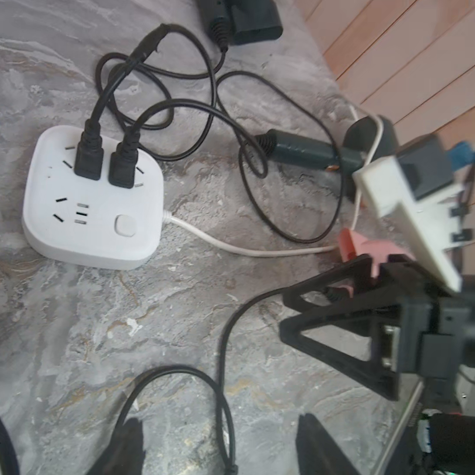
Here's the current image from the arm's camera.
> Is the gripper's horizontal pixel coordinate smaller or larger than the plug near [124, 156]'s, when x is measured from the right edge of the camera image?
Smaller
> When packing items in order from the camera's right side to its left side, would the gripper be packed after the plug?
No
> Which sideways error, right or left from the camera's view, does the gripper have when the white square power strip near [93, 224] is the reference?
Right
